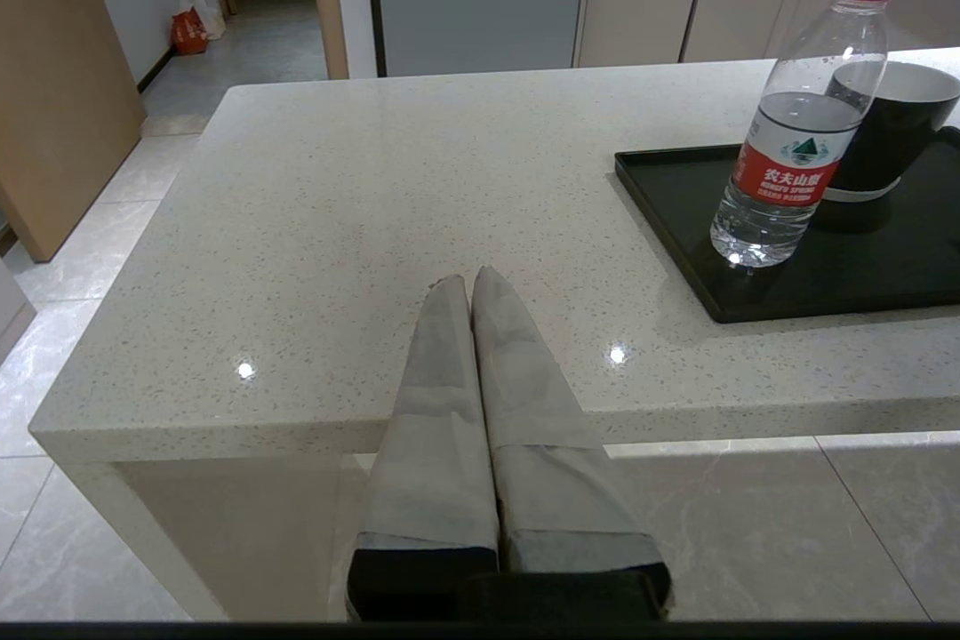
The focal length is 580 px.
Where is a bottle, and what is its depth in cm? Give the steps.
Position in the image: (824, 81)
Opposite edges: (758, 106), (844, 149)
Span in the image = √((844 − 758)² + (149 − 106)²) = 96 px
Physical span ≈ 6.3 cm
Depth = focal length × physical span ÷ span in the image = 580 × 6.3 ÷ 96 = 38.1 cm
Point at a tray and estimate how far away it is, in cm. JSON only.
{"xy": [891, 250], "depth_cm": 46.9}
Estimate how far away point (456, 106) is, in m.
0.71
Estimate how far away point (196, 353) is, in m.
0.39
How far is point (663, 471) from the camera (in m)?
1.14
